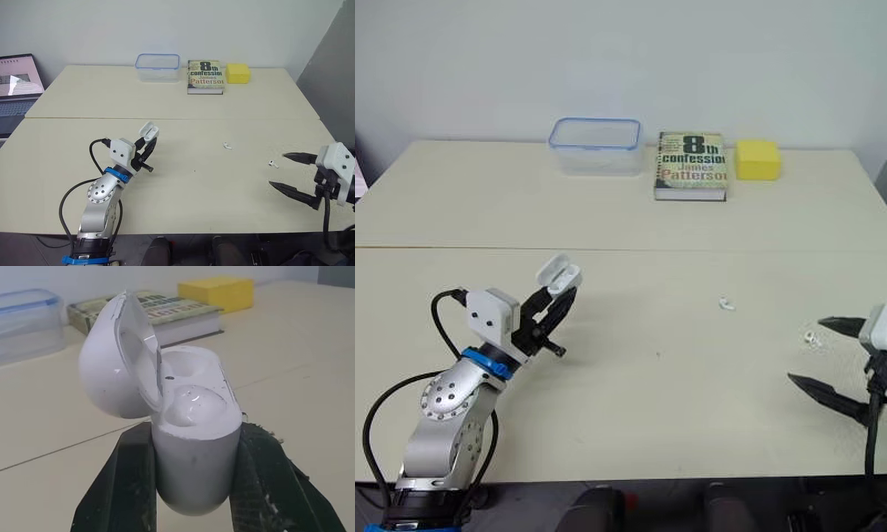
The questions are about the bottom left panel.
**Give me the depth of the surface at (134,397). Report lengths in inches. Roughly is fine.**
Somewhere near 3 in.

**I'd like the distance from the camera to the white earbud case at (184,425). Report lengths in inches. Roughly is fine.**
Close to 3 in.

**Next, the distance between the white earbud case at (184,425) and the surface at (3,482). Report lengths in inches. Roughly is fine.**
8 in or so.

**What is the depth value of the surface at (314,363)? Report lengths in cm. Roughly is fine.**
It's 37 cm away.

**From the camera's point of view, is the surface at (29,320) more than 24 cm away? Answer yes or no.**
Yes.

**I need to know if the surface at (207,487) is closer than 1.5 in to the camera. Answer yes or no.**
No.

